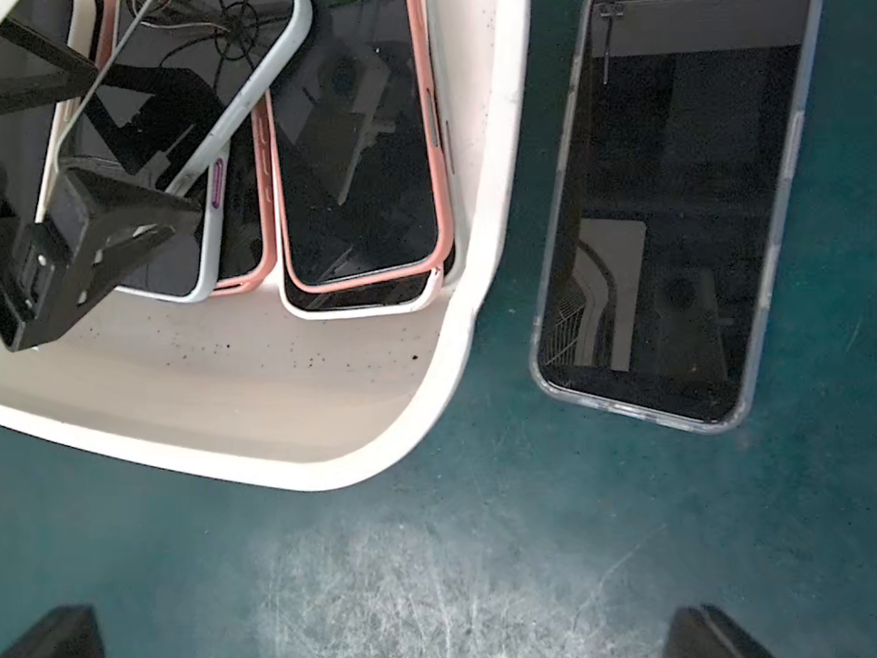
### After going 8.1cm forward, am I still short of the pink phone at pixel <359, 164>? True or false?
true

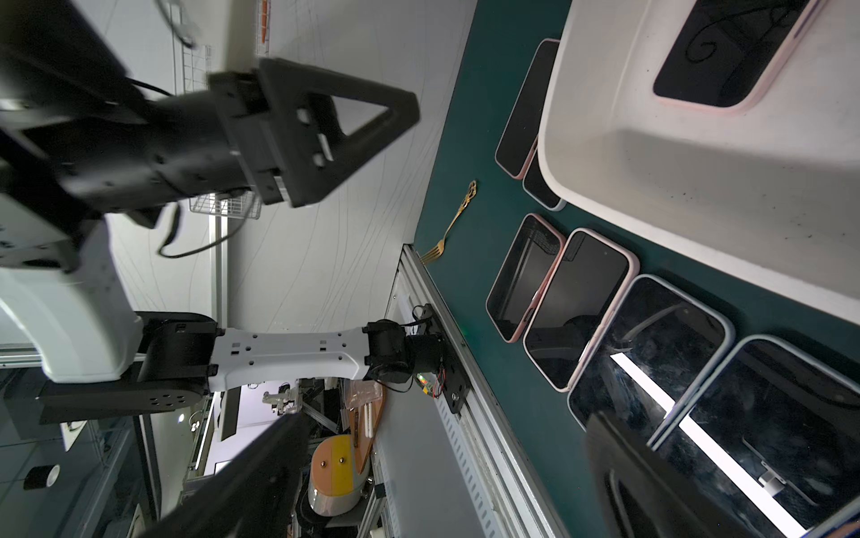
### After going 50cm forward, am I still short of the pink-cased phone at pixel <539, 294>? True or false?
false

